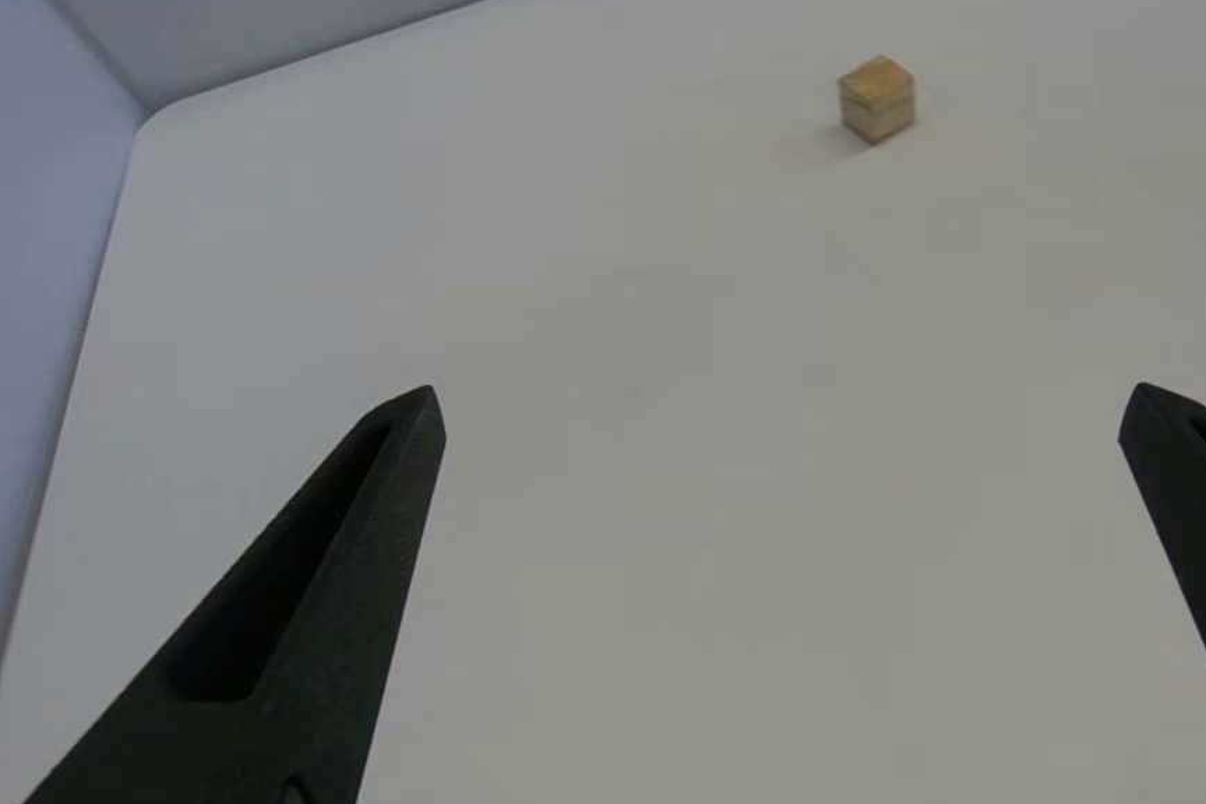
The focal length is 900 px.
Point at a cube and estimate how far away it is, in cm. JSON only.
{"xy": [877, 88], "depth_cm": 40.3}
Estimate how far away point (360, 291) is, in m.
0.436
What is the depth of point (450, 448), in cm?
37.0
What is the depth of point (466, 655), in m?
0.318
